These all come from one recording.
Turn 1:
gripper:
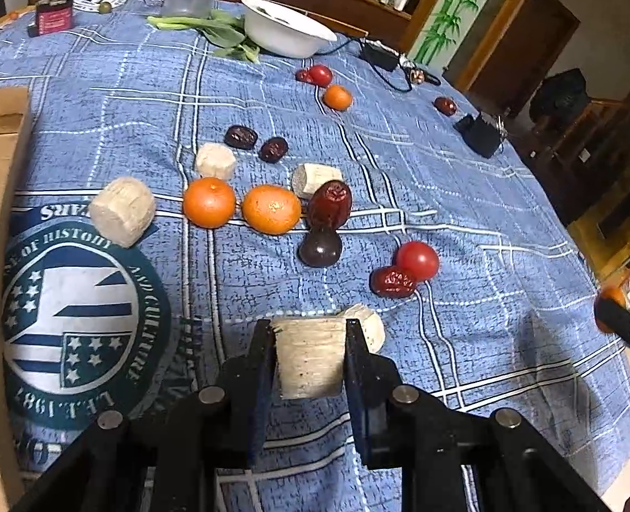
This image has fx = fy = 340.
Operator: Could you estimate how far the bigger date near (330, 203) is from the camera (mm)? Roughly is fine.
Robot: approx. 212 mm
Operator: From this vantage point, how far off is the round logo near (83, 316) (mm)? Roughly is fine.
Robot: approx. 141 mm
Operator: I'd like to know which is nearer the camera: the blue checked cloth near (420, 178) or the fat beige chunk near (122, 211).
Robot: the fat beige chunk
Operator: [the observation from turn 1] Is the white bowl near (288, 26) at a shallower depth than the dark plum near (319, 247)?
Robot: no
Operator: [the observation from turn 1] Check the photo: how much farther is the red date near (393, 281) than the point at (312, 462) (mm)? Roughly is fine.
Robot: approx. 75 mm
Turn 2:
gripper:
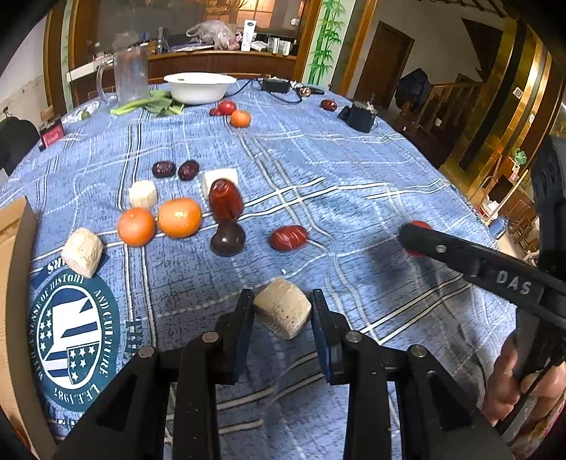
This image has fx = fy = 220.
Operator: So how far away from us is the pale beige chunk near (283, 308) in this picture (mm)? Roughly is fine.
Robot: approx. 101 mm
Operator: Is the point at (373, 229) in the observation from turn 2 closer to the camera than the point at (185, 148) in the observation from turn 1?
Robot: yes
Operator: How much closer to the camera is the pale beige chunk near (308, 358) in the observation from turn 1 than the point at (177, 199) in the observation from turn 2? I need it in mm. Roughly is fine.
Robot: 42 mm
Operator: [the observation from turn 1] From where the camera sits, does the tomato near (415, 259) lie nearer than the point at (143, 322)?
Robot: no
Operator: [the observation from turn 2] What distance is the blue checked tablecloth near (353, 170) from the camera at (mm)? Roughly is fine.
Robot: approx. 286 mm
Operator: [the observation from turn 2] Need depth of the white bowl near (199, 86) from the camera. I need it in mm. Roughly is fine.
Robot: approx. 306 mm
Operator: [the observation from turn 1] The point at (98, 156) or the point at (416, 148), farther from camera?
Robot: the point at (416, 148)
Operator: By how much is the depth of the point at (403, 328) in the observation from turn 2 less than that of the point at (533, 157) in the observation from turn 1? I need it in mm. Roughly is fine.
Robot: 2527 mm
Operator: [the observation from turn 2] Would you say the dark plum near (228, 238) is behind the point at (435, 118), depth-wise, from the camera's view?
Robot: no
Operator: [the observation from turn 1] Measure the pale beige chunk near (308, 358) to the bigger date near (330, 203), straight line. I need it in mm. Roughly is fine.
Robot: approx. 122 mm
